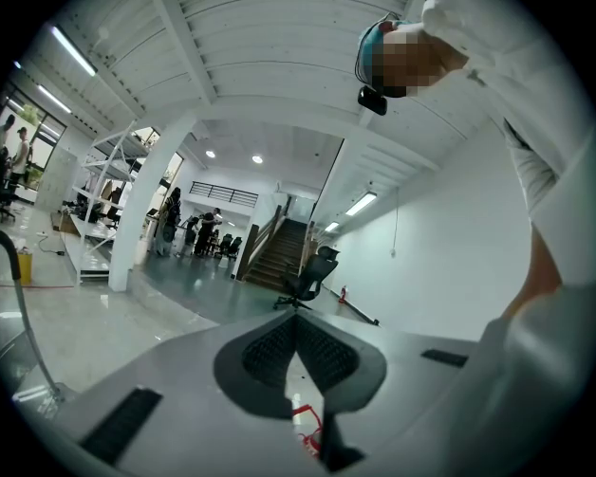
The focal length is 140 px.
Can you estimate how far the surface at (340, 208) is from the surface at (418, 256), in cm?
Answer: around 263.6 cm
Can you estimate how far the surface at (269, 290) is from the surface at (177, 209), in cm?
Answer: around 260.6 cm
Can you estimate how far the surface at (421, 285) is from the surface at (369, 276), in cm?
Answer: around 130.0 cm
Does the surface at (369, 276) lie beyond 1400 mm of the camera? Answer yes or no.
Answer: yes
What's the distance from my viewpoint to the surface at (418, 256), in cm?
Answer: around 158.4 cm
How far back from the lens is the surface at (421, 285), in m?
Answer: around 1.391 m
